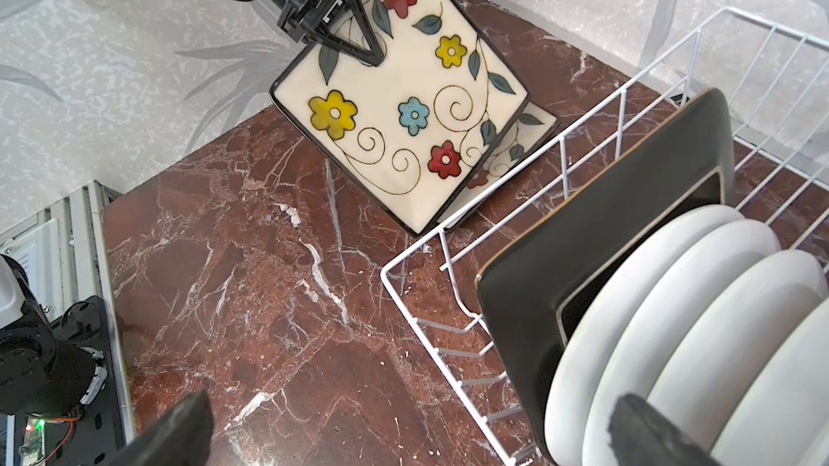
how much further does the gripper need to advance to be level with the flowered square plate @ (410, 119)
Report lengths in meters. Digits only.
0.363
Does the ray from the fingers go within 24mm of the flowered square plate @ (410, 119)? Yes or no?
no
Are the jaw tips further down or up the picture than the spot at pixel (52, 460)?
up
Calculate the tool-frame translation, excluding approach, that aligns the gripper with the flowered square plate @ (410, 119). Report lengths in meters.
right 0.010; down 0.056
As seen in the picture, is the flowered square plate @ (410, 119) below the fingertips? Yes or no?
no
